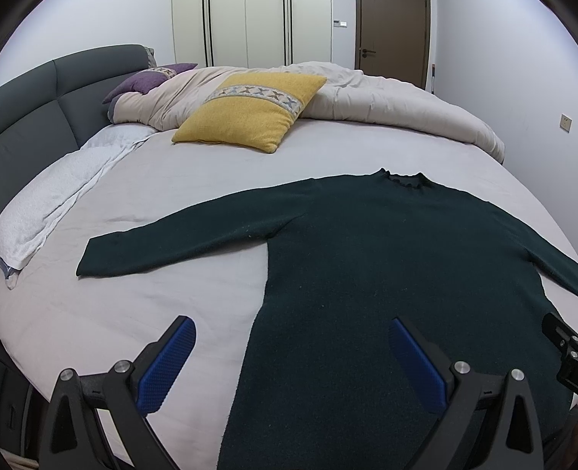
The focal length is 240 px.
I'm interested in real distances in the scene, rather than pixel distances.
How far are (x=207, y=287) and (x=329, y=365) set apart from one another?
16.7cm

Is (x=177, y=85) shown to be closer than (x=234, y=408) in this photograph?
No

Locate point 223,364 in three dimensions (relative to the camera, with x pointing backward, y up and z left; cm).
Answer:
(-19.5, -12.4, 6.3)

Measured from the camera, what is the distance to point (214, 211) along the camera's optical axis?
0.37 metres

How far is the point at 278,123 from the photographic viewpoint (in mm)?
589

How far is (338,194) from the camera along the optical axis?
1.231 feet

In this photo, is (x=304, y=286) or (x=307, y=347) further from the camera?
(x=304, y=286)

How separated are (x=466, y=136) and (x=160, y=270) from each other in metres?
1.06

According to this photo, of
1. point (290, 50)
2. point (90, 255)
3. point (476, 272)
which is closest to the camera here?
point (476, 272)

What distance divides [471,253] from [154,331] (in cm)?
42.6

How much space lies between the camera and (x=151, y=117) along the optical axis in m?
0.81

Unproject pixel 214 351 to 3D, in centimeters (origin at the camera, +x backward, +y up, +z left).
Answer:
(-20.5, -11.5, 7.5)

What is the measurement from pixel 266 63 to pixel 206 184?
1959 millimetres

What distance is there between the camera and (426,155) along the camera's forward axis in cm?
56.7

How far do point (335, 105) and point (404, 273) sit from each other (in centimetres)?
70.3

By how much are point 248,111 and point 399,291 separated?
0.59 m

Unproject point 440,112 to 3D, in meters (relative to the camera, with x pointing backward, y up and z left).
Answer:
(-0.665, 0.472, -0.573)

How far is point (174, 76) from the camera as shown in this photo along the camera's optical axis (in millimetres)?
852

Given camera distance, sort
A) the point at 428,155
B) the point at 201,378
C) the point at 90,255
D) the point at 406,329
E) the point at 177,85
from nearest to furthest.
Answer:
the point at 406,329, the point at 201,378, the point at 90,255, the point at 428,155, the point at 177,85

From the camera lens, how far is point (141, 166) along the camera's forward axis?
1.898 feet

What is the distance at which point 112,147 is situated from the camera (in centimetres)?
70.4

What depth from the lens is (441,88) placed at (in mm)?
1786

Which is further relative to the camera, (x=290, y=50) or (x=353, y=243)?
(x=290, y=50)
